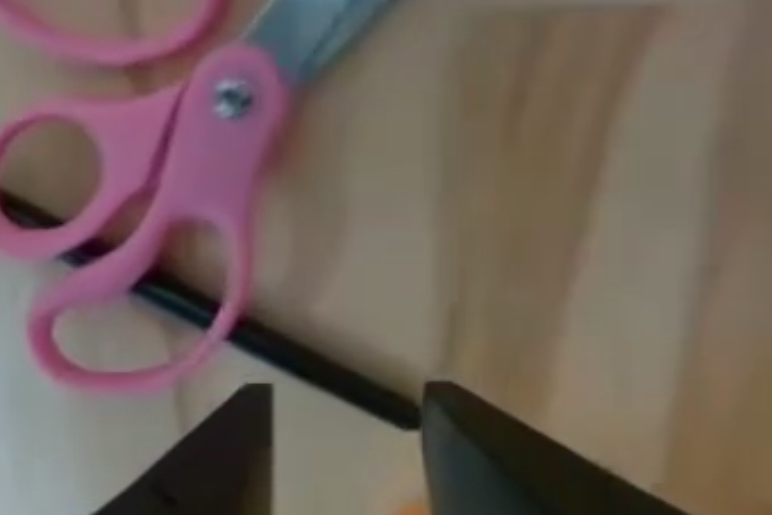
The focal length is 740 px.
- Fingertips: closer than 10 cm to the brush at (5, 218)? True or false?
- true
